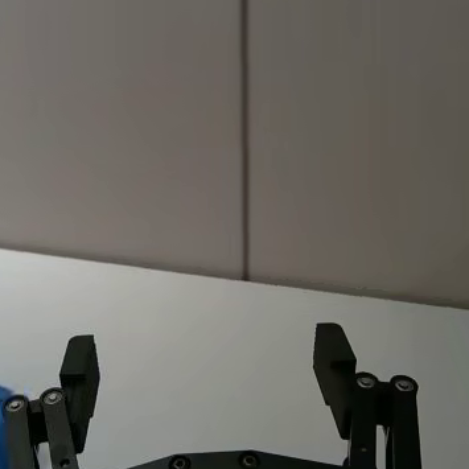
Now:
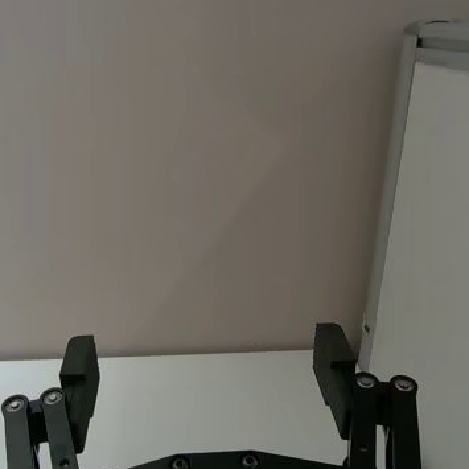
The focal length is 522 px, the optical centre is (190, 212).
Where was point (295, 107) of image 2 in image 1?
out of view
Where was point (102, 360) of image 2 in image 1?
[374, 300]
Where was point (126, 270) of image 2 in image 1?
[424, 206]
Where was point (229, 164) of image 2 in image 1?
out of view
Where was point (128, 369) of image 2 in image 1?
[406, 316]
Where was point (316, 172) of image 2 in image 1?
out of view
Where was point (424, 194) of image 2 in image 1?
out of view
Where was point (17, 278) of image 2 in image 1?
[296, 201]
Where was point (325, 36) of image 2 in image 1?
out of view
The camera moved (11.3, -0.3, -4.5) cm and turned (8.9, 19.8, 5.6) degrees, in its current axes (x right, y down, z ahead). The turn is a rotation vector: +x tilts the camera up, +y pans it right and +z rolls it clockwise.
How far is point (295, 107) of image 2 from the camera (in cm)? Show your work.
Match in image 1: out of view, so can't triangulate
Depth ≈ 50.2 cm
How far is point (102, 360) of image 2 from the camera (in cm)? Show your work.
Match in image 1: (374, 300)
Lens distortion: small
Corrected for the turn = (374, 300) rotated by (-8.9, -19.8, -5.6) degrees = (201, 369)
Shift in x = 201 - 102 = 99 px
Pixels from centre = 201 - 190 = 11 px
Depth = (focal length * move right - pixels from centre * move ahead) / shift = (522 * 11.3 - 11 * (-4.5)) / 99 = (5898.6 - (-49.5)) / 99 = 5948.1 / 99 = 60.1 cm
